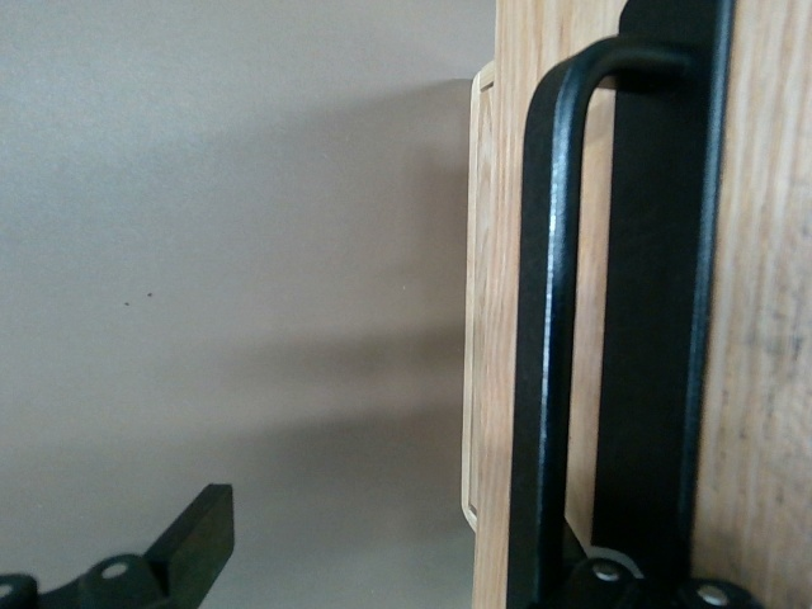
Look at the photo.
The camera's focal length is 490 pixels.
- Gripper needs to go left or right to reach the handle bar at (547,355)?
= right
